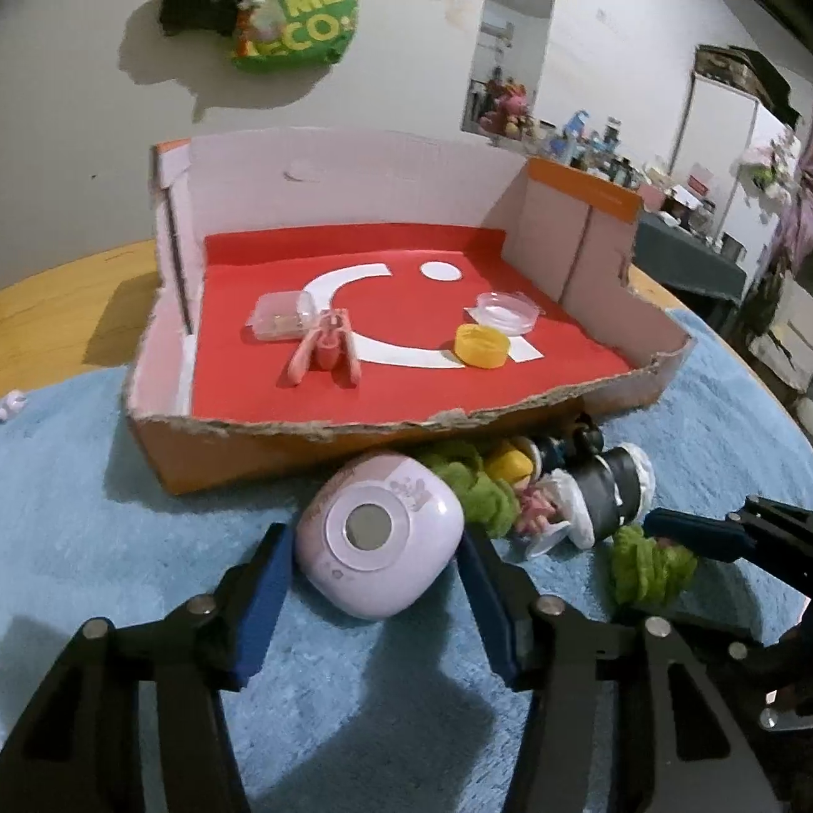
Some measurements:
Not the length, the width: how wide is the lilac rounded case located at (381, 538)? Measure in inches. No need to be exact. 2 in
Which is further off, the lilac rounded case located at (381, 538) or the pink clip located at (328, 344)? The pink clip
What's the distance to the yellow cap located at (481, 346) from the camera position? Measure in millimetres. 197 mm
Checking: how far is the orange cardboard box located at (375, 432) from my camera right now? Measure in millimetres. 110 mm
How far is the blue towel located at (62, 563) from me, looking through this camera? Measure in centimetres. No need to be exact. 10 cm
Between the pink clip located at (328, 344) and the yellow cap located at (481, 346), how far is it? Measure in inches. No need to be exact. 3 in
